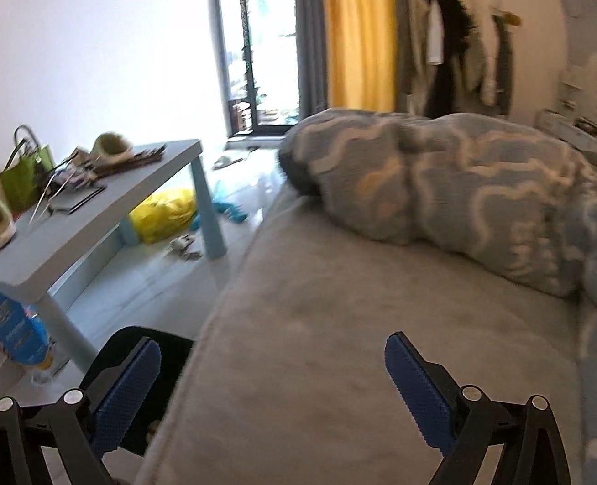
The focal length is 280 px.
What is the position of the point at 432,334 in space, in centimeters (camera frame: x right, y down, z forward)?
(13.5, 8.9, 24.6)

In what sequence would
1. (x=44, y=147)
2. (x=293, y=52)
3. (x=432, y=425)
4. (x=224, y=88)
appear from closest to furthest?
(x=432, y=425)
(x=44, y=147)
(x=293, y=52)
(x=224, y=88)

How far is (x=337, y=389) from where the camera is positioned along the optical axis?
19.7 cm

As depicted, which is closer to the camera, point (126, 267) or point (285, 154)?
point (285, 154)

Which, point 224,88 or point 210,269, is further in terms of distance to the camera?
point 224,88

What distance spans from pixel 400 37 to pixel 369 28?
249 mm

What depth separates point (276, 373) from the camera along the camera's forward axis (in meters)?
0.210

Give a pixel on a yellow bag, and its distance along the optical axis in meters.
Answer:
[168, 213], 1.154 meters

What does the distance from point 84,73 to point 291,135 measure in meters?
1.091

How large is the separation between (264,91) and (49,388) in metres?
2.421

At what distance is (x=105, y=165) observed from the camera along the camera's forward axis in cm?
62.6

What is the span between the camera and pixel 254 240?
406mm

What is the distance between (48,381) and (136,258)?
654mm

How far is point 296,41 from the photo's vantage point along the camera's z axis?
5.012ft

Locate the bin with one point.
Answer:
[170, 365]

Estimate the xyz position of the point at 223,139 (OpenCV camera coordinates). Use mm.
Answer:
(-627, -893, 2235)

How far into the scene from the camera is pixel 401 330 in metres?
0.250

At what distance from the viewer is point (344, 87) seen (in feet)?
5.517

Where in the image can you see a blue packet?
(8,331)

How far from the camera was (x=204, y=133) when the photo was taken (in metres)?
1.914
